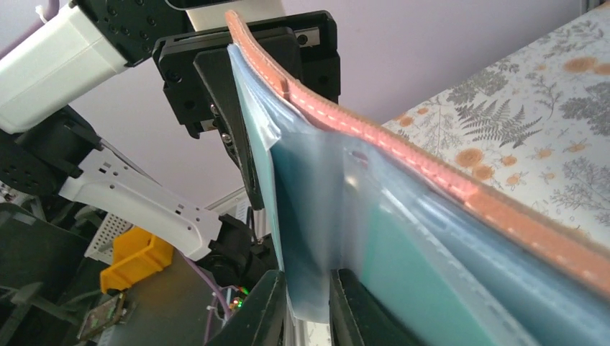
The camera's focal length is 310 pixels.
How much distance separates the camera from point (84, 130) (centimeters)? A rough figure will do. approx. 38 cm
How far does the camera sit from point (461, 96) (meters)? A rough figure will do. approx. 0.60 m
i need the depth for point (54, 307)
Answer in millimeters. approx. 1640 mm
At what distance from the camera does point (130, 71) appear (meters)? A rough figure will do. approx. 0.62 m
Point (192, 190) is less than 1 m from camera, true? yes
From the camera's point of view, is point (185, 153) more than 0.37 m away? yes
